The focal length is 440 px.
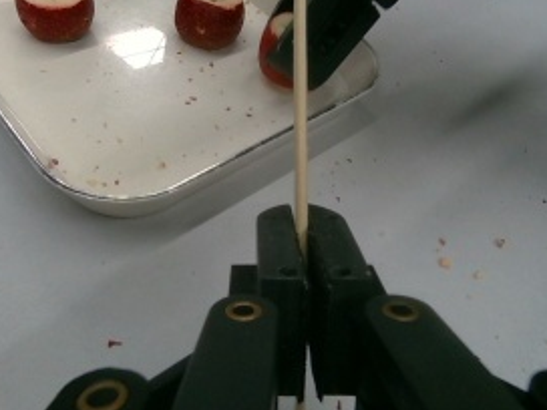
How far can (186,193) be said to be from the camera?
0.457 ft

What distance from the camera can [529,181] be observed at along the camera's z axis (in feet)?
0.651

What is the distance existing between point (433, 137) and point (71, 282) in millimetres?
162

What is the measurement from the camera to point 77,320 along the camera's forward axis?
11.8 cm

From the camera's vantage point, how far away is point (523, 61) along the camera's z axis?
0.265 m

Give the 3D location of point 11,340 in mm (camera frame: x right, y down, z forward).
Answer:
(-70, 36, 111)

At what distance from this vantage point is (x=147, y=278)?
0.428ft

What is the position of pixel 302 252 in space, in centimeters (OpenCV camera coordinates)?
(0.6, 1.0, 9.0)

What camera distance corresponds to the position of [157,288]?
12.9cm

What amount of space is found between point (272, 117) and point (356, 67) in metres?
0.052

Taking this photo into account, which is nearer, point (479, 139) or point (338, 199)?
point (338, 199)

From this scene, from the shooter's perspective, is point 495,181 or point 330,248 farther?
point 495,181

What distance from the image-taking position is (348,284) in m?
0.073

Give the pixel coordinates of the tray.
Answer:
[129, 189]

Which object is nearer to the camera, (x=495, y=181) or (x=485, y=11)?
(x=495, y=181)

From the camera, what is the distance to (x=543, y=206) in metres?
0.191

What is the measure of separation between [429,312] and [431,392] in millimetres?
18

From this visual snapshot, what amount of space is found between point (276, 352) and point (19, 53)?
172 millimetres
